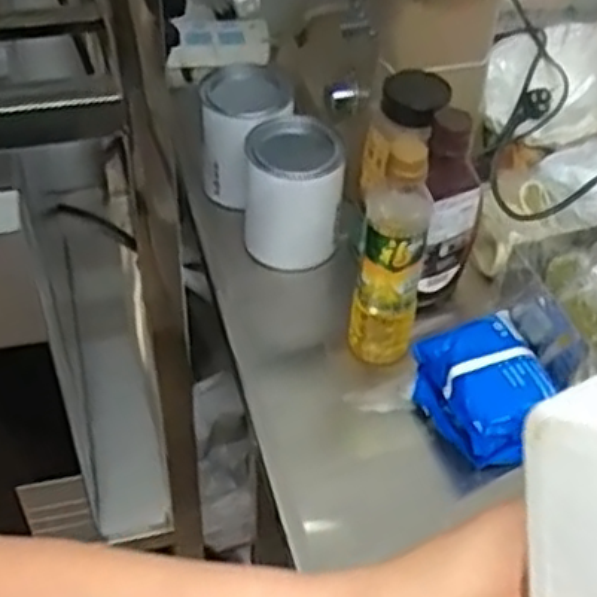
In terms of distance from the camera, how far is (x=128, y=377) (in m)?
1.155

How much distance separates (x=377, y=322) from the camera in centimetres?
84.4

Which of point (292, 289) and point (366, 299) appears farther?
point (292, 289)

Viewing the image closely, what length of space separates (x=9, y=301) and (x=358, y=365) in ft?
1.197

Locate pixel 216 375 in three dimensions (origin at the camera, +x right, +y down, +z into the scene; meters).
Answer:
(-0.118, 0.113, 1.295)

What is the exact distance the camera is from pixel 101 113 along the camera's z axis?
0.595 meters

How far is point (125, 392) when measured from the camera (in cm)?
114.3

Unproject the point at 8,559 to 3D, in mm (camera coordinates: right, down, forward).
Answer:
(-124, 112, 383)

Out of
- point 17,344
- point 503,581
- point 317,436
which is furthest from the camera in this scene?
point 317,436

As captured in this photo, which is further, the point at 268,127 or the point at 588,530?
the point at 268,127

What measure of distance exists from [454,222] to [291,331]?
249 mm

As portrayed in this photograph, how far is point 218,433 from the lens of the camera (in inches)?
51.39

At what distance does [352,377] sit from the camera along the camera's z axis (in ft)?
2.978

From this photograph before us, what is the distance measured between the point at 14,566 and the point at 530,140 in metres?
0.769

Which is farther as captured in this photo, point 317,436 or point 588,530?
point 317,436

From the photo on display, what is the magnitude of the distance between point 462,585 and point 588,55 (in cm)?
85.1

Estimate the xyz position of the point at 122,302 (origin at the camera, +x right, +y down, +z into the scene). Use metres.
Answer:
(-0.236, 0.008, 1.219)

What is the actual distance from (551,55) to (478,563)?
0.842 meters

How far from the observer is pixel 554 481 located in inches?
10.74

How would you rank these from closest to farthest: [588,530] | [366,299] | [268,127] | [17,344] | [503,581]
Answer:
[588,530], [503,581], [17,344], [366,299], [268,127]

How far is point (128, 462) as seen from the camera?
3.601ft

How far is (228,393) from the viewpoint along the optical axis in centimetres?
127.6

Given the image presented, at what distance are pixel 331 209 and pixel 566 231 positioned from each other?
0.769 feet
